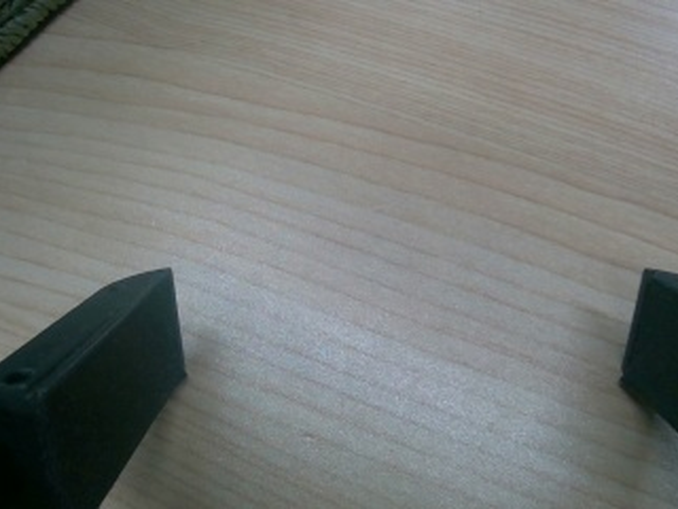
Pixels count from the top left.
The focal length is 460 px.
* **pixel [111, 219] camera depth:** 0.12 metres
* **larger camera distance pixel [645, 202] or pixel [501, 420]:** Pixel [645, 202]
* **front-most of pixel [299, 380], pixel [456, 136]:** Pixel [299, 380]
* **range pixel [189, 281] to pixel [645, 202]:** 0.11 metres
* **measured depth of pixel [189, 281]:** 0.11 metres
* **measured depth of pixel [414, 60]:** 0.14 metres
